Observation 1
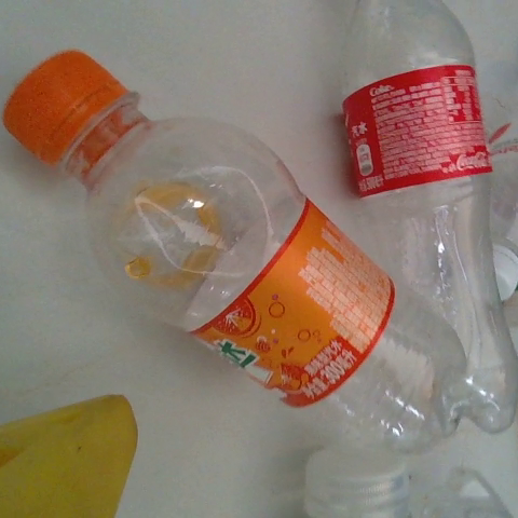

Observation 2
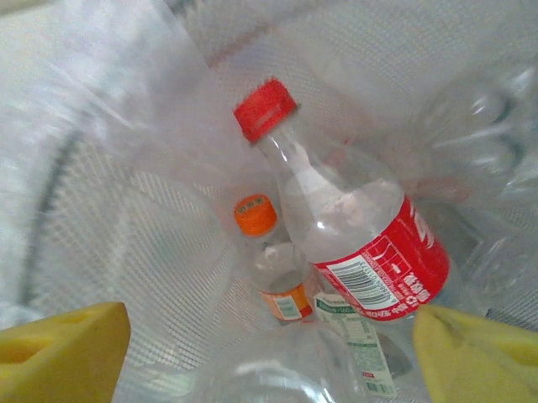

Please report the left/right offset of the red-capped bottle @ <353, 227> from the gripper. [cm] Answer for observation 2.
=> Roughly 3.6 centimetres to the right for the red-capped bottle @ <353, 227>.
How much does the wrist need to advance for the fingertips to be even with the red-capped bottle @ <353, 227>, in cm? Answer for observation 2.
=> I'd say 5.7 centimetres.
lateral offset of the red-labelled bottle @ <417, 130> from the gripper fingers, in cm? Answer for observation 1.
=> 3.7 centimetres to the right, more or less.
